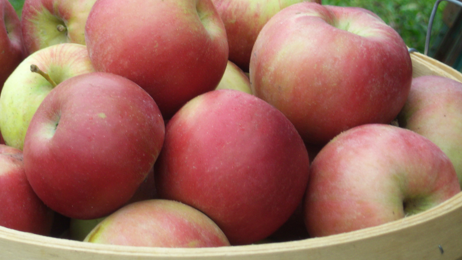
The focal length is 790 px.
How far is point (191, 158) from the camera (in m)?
0.400
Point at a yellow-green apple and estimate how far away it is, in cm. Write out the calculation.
Position in the image: (331, 69)
Edges: (252, 56), (410, 82)
Apparent size = √((410 − 252)² + (82 − 56)²) = 160 px
Real size ≈ 8.8 cm
Depth = focal length × real size / apparent size = 790 × 8.8 / 160 = 43.5 cm
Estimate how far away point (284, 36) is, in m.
0.443
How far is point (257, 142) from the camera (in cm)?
39.6
